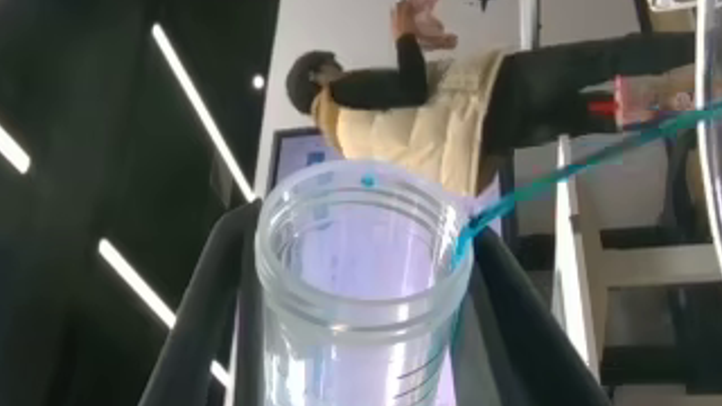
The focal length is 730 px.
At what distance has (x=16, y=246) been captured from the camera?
4.41 metres

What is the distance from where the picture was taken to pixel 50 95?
4.79 m

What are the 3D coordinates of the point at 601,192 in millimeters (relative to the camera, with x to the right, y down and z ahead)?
(1118, -40, 3576)

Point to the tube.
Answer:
(353,400)

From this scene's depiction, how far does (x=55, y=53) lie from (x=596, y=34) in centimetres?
340.5

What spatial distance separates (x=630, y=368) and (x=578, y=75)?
1.08 m

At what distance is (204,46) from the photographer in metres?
6.37

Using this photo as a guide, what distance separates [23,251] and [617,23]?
12.291 feet

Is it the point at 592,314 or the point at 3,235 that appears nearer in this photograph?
the point at 592,314

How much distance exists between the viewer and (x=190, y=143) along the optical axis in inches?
244.84

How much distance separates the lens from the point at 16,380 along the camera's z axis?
430.2 cm

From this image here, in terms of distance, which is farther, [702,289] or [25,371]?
[25,371]

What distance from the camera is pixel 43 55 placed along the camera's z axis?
475.8 cm

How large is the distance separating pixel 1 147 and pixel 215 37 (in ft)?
8.22

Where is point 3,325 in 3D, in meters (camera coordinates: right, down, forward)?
(-2.210, 0.754, 4.253)

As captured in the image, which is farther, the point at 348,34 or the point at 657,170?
the point at 348,34

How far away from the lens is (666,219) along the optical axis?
3124mm

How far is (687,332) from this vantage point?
2.76 metres
